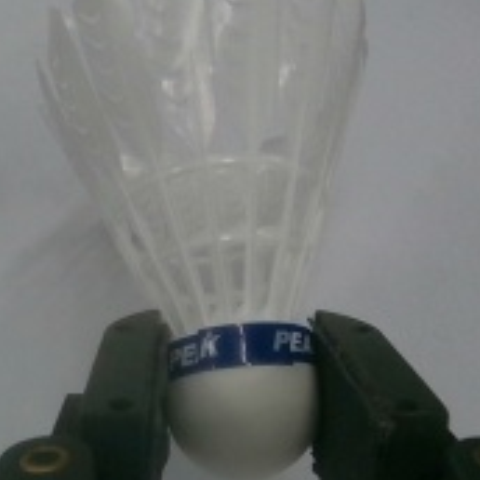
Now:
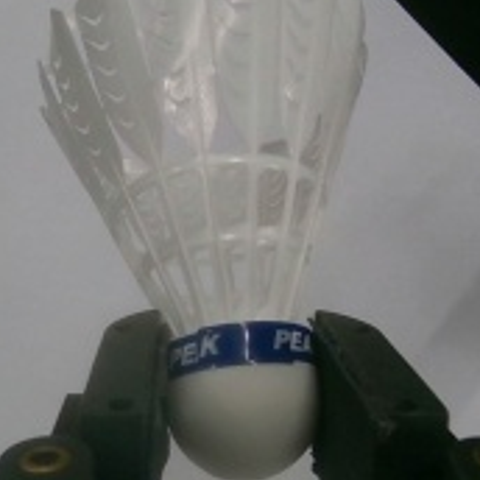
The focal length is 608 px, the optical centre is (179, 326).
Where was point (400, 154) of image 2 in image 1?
[452, 127]
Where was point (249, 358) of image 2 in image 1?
moved
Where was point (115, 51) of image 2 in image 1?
moved
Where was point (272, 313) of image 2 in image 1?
moved
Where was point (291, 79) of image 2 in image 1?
moved
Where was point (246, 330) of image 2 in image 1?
moved
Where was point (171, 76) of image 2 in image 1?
moved
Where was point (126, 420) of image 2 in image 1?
on the gripper
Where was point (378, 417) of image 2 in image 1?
on the gripper
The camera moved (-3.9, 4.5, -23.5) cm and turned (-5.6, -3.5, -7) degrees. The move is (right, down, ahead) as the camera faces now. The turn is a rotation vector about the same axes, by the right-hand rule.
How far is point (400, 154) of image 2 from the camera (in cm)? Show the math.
Same point in image 1: (452, 127)
Lens distortion: small
Without the rotation = (452, 127) rotated by (5.6, 3.5, 7) degrees = (537, 91)
Parallax in x = 537 − 400 = 137 px
Pixels from centre = 537 − 179 = 358 px
Depth = (focal length × move right − pixels from centre × move ahead) / parallax = (608 × (-3.9) − 358 × (-23.5)) / 137 = (-2371.2 − (-8413)) / 137 = 6041.8 / 137 = 44.1 cm
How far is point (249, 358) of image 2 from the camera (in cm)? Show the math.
Same point in image 1: it moved, so can't triangulate
Estimated depth ≈ 8.2 cm
